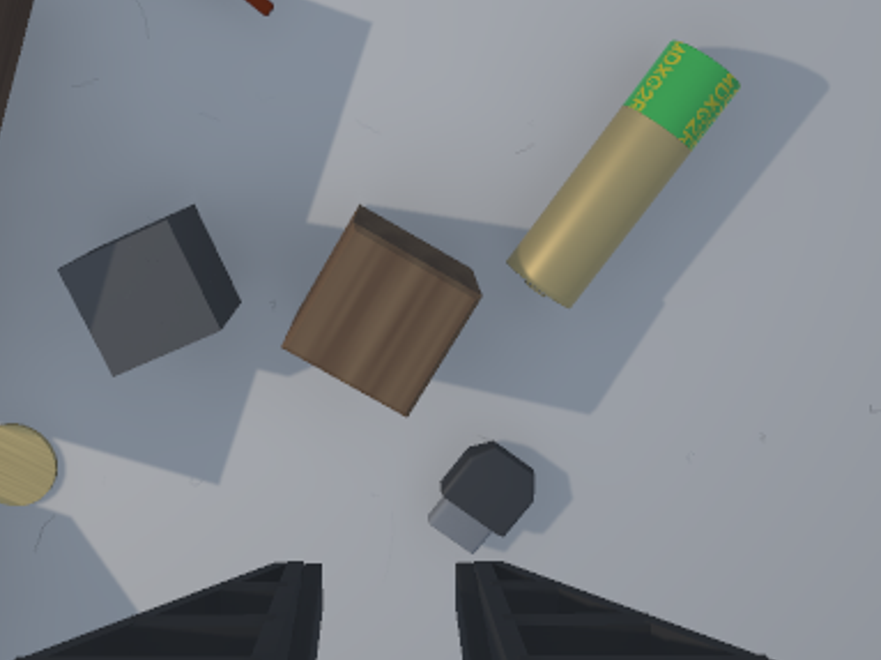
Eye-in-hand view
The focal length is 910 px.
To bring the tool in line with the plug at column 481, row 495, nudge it right.
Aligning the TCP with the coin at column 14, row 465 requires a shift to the left.
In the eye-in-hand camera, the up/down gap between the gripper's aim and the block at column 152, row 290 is 1.7 cm up.
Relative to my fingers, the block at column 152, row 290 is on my left.
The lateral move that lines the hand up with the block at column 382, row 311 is 0.1 cm to the left.
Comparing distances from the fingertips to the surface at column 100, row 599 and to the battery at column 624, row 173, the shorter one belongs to the battery at column 624, row 173.
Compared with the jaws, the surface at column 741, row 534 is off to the right.
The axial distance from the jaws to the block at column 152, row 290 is 10.7 cm.
